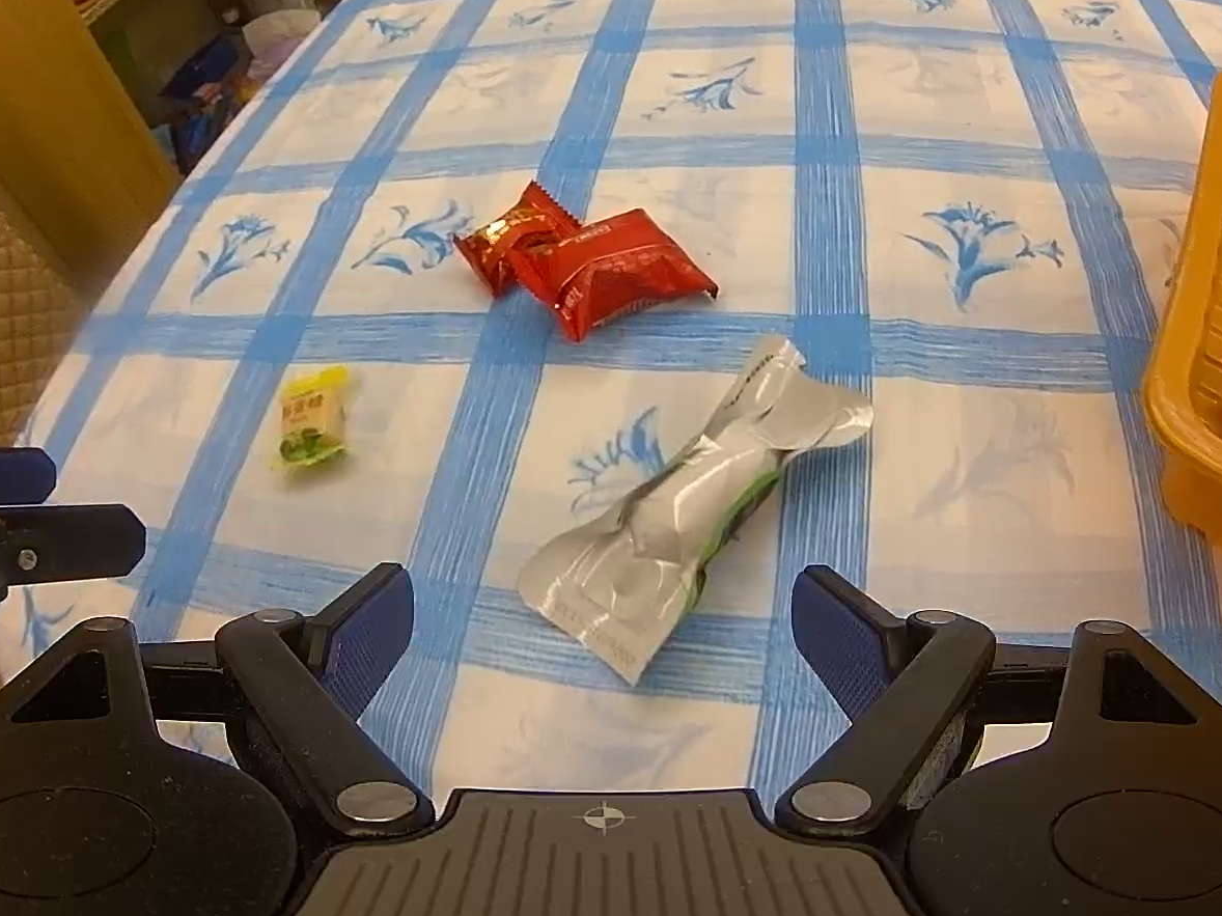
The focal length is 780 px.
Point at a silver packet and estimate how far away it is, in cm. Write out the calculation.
Pixel: (618, 580)
Endpoints: (571, 634), (807, 376)
Span in pixels = sqrt((807 - 571)^2 + (634 - 376)^2) = 350 px
Physical span ≈ 10.6 cm
Depth = focal length * physical span / span in pixels = 780 * 10.6 / 350 = 23.6 cm
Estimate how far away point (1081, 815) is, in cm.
4.9
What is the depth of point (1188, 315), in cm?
17.0
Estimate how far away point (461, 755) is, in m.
0.209
